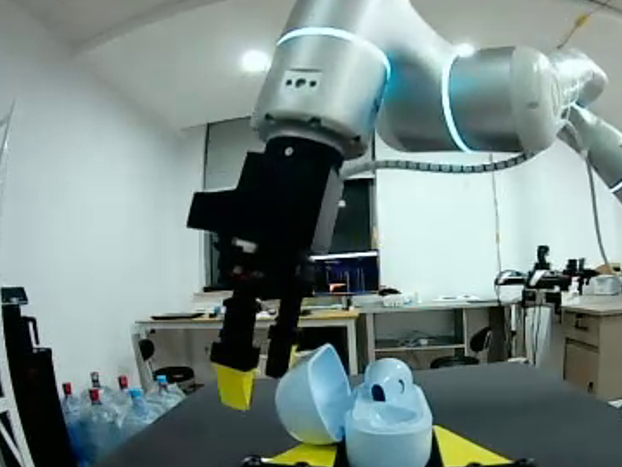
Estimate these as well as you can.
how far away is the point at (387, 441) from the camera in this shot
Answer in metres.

Roughly 0.08 m

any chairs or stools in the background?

Yes, near the desks.

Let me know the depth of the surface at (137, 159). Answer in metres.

Roughly 2.69 m

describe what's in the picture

A silver robot arm with a black gripper hangs over a dark tabletop holding a pale blue, egg-shaped object with an open lid, in a white room with desks, a monitor and water bottles.

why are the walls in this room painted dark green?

They aren't green, the walls are white.

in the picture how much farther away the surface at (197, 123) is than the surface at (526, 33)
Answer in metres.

Roughly 1.52 m

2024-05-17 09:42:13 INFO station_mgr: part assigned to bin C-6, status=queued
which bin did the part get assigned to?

Bin C-6

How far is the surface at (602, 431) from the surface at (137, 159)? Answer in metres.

Roughly 3.10 m

